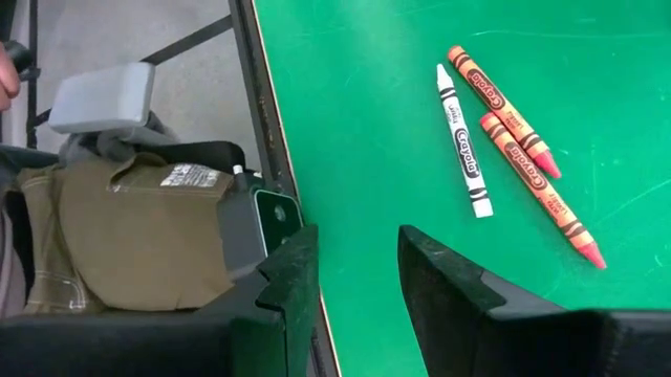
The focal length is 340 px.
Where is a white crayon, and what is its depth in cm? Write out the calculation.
Position in the image: (462, 141)
Edges: (438, 64), (485, 217)
Apparent size = sqrt((485 - 438)^2 + (217 - 64)^2) = 160 px
Actual size ≈ 9.3 cm
Distance = focal length * actual size / apparent size = 340 * 9.3 / 160 = 19.8 cm
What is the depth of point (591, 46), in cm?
17.7
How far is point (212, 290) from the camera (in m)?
0.267
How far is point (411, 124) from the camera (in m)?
0.201
